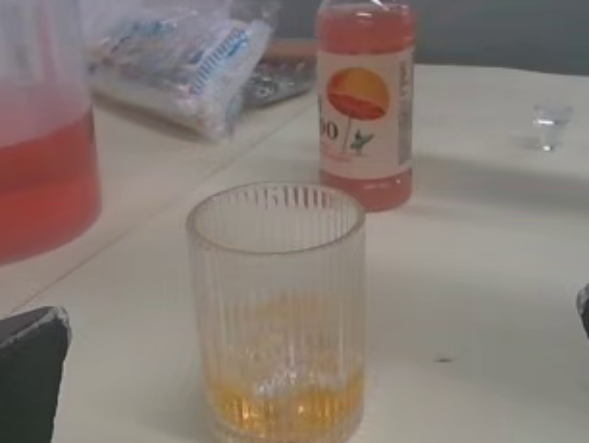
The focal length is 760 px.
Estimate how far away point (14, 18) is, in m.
0.426
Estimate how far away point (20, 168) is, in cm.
45.2
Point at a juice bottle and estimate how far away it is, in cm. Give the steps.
Position in the image: (364, 26)
Edges: (320, 49), (412, 49)
Span in the image = 412 - 320 = 92 px
Real span: about 5.7 cm
Depth = focal length * real span / span in the image = 760 * 5.7 / 92 = 47.1 cm
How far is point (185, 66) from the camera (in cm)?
65.0
